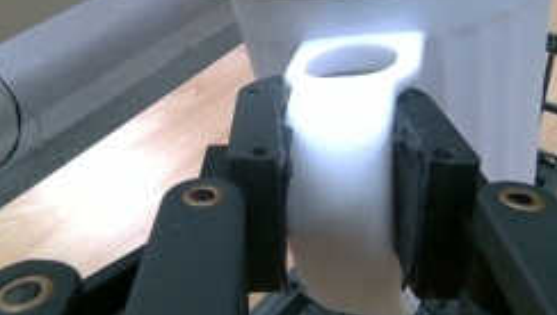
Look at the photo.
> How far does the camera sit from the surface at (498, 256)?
68 millimeters
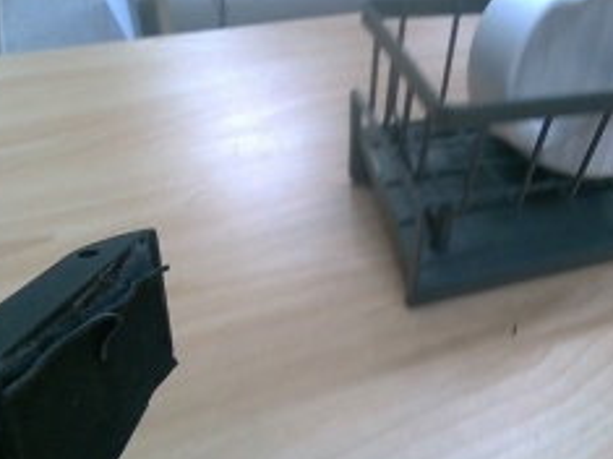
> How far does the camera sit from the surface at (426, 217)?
247 millimeters
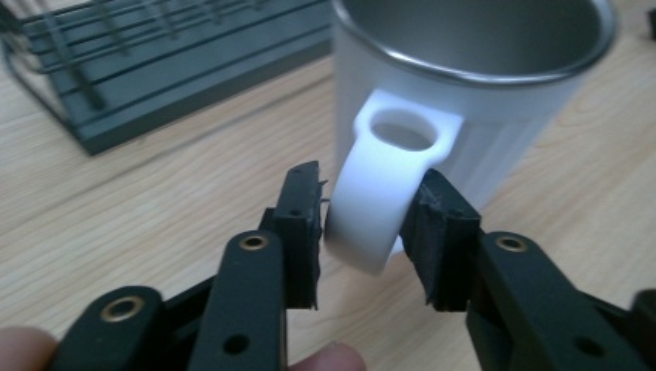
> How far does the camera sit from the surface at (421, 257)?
87 millimeters
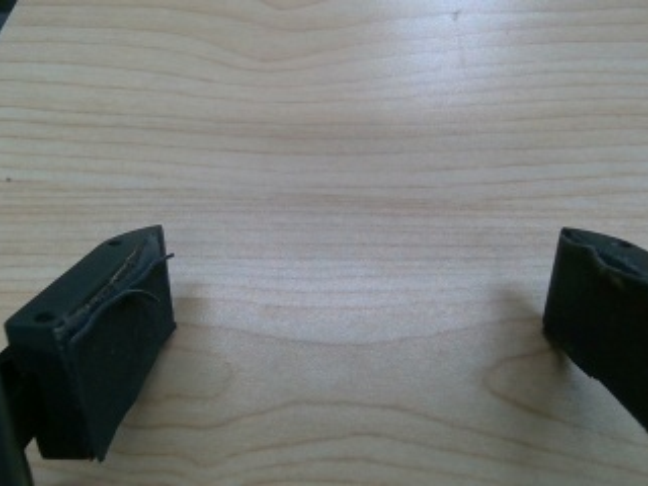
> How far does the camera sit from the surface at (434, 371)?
109 millimeters
